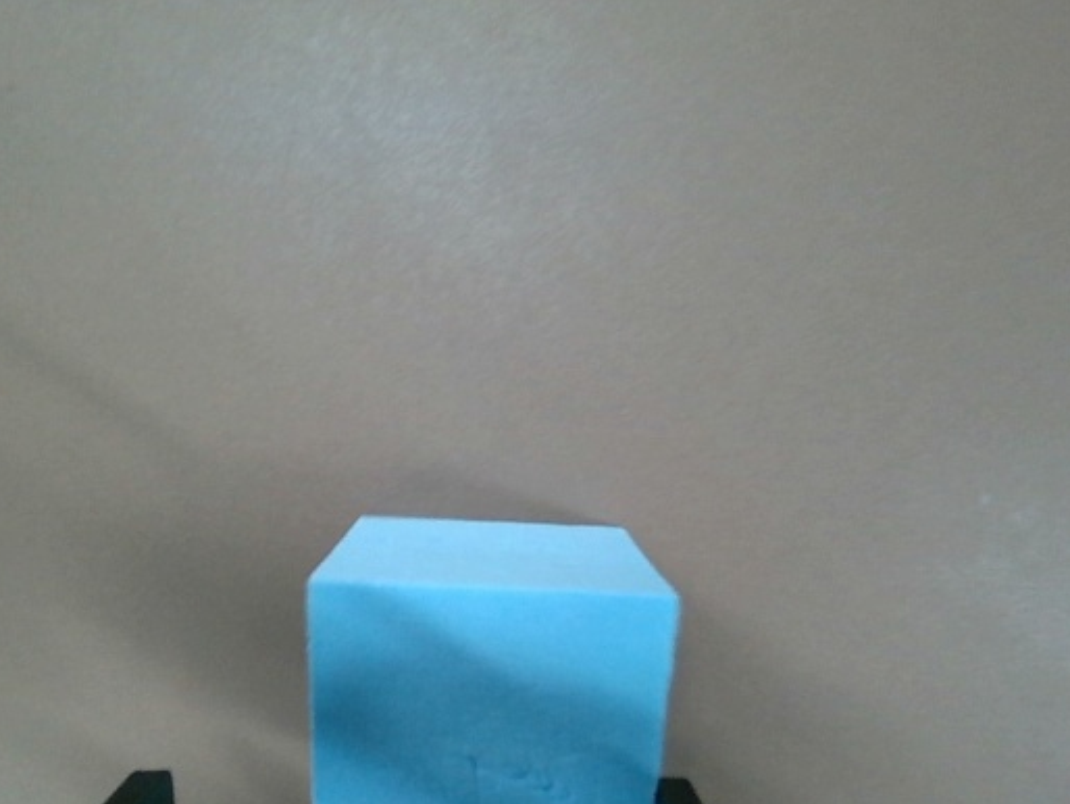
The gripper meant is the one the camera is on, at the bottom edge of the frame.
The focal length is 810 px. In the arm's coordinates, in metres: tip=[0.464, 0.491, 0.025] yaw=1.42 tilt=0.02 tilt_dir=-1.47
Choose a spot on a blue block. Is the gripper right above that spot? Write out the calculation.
Blue block: pixel (488, 715)
Where the gripper would land: (418, 792)
Offset right in the picture ≈ 0.014 m
Offset up in the picture ≈ 0.028 m
Picture right, in the arm's axes = (cos(yaw), sin(yaw)) = (cos(1.42), sin(1.42)) = (0.150, 0.989)
Picture up, in the arm's axes = (-sin(yaw), cos(yaw)) = (-0.989, 0.150)
Move = offset right · picture right + offset up · picture up = 0.014 · (0.150, 0.989) + 0.028 · (-0.989, 0.150) = (-0.026, 0.018) m
Target = tip + move = (0.464, 0.491) + (-0.026, 0.018) = (0.438, 0.509) m
Length of the move = √((-0.026)² + 0.018²) = 0.032 m
Lined up (within 0.02 m)? 0.032 ≥ 0.02, so no
